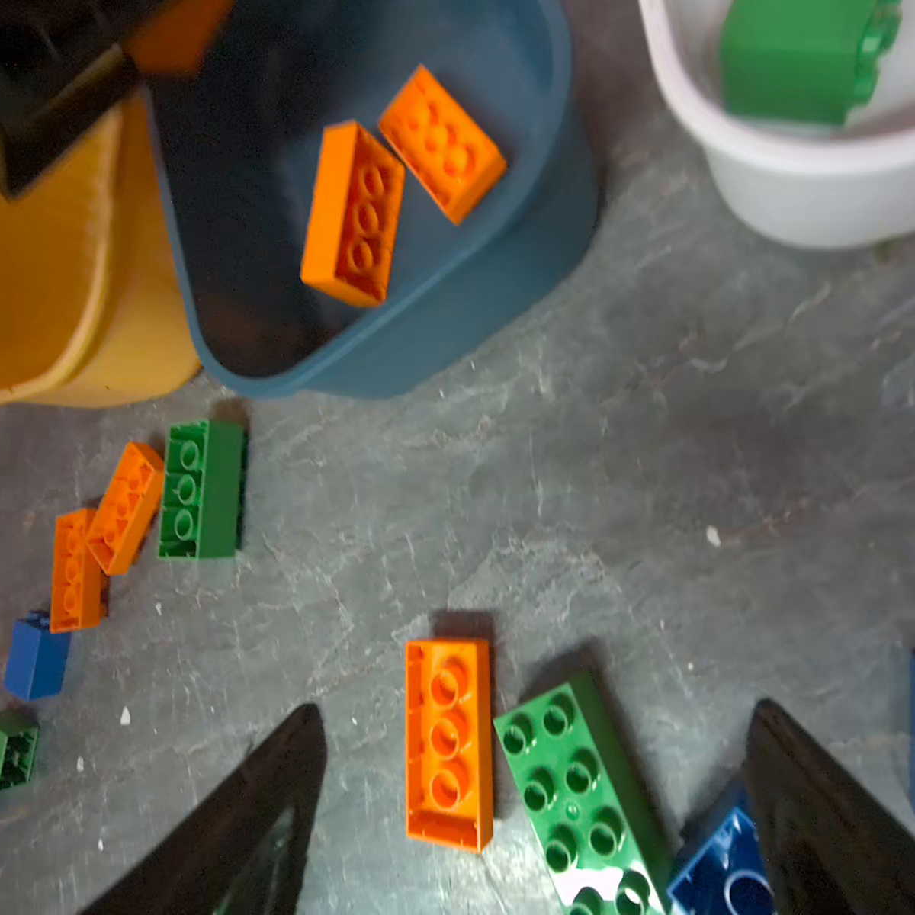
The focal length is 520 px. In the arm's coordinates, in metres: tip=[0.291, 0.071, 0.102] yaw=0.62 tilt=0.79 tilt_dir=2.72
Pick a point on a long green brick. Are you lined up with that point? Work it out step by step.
Long green brick: at (577, 791)
Where the gripper would land, going straight down: (644, 652)
Offset right in the image ≈ -0.017 m
Offset up in the image ≈ -0.036 m
Image right, in the arm's axes = (cos(yaw), sin(yaw)) = (cos(0.62), sin(0.62)) = (0.814, 0.581)
Image up, in the arm's axes = (-sin(yaw), cos(yaw)) = (-0.581, 0.814)
Move = offset right × image right + offset up × image up = -0.017 × (0.814, 0.581) + (-0.036) × (-0.581, 0.814) = (0.007, -0.039) m
New position = tip + move = (0.291, 0.071) + (0.007, -0.039) = (0.298, 0.032) m
Distance to move = √(0.007² + (-0.039)²) = 0.040 m
Lined up (within 0.02 m)? 0.040 ≥ 0.02, so no
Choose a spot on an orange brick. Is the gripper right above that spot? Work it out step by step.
Orange brick: at (447, 740)
Where the gripper would land, going straight down: (644, 652)
Offset right in the image ≈ -0.073 m
Offset up in the image ≈ -0.034 m
Image right, in the arm's axes = (cos(yaw), sin(yaw)) = (cos(0.62), sin(0.62)) = (0.814, 0.581)
Image up, in the arm's axes = (-sin(yaw), cos(yaw)) = (-0.581, 0.814)
Move = offset right × image right + offset up × image up = -0.073 × (0.814, 0.581) + (-0.034) × (-0.581, 0.814) = (-0.040, -0.070) m
New position = tip + move = (0.291, 0.071) + (-0.040, -0.070) = (0.251, 0.001) m
Distance to move = √((-0.040)² + (-0.070)²) = 0.081 m
Lined up (within 0.02 m)? 0.081 ≥ 0.02, so no
